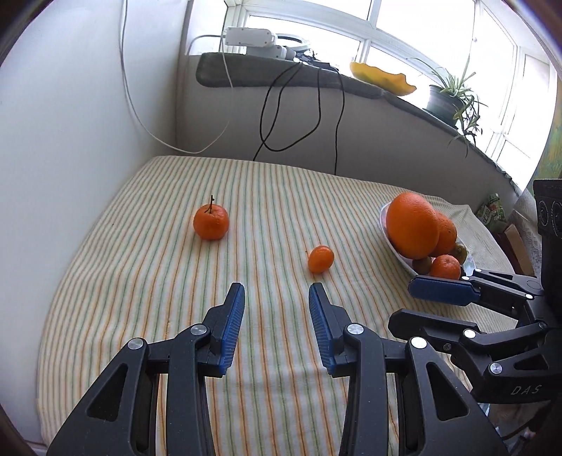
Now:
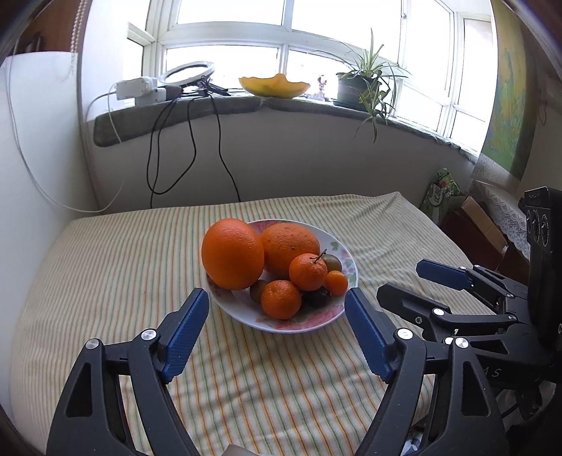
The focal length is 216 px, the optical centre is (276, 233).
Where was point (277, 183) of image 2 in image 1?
[373, 171]
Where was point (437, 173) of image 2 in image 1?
[490, 196]
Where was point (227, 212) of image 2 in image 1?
[355, 186]
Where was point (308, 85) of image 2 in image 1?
[414, 90]
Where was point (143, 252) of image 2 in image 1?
[284, 206]
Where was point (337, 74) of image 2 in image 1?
[430, 86]
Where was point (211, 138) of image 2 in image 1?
[332, 111]
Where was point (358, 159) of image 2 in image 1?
[438, 167]
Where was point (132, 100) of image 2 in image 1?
[244, 49]
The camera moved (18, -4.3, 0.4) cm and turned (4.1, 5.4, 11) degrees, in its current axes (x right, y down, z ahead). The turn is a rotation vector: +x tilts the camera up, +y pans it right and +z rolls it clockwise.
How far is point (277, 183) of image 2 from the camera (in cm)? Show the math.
Same point in image 1: (373, 171)
Lens distortion: too large to triangulate
Depth ≈ 56.6 cm
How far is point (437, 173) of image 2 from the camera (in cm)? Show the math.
Same point in image 1: (490, 196)
Lens distortion: too large to triangulate
Depth ≈ 68.7 cm
